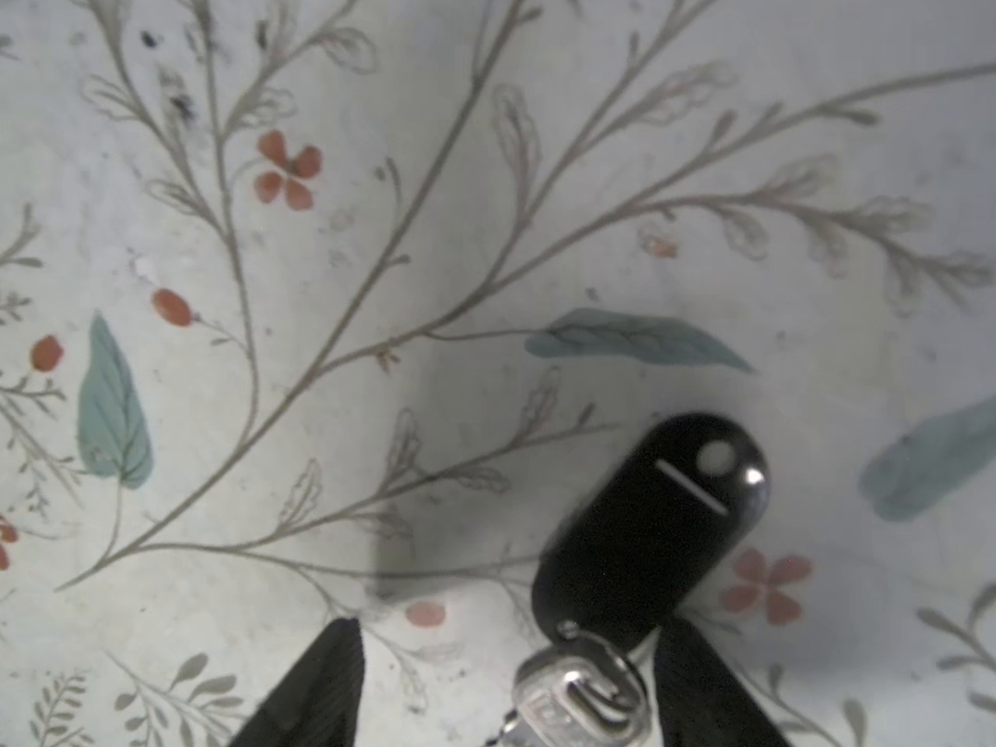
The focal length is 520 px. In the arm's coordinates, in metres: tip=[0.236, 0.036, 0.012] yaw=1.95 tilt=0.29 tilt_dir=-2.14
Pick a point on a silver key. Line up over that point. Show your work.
Silver key: pixel (581, 710)
Going straight down, the gripper lands at: (509, 626)
Offset right in the image ≈ 0.014 m
Offset up in the image ≈ -0.015 m
Image right, in the arm's axes = (cos(yaw), sin(yaw)) = (cos(1.95), sin(1.95)) = (-0.370, 0.929)
Image up, in the arm's axes = (-sin(yaw), cos(yaw)) = (-0.929, -0.370)
Move = offset right × image right + offset up × image up = 0.014 × (-0.370, 0.929) + (-0.015) × (-0.929, -0.370) = (0.009, 0.019) m
Goal = tip + move = (0.236, 0.036) + (0.009, 0.019) = (0.245, 0.055) m
Distance to move = √(0.009² + 0.019²) = 0.021 m
Lined up already (within 0.02 m)? 0.021 ≥ 0.02, so no
